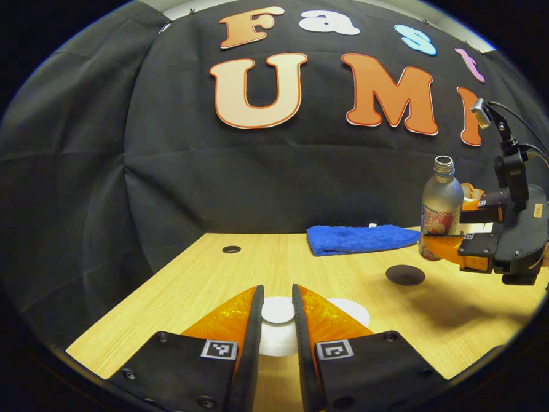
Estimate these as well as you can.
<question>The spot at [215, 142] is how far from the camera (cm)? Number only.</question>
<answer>58.0</answer>
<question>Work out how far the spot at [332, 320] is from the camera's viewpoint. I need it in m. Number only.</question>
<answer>0.089</answer>
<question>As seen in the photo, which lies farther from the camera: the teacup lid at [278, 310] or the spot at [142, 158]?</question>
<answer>spot at [142, 158]</answer>
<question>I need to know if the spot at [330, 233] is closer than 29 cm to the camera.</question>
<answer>no</answer>
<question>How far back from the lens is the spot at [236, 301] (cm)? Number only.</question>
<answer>11.3</answer>
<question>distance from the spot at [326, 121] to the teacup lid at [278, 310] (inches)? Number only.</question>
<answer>22.9</answer>
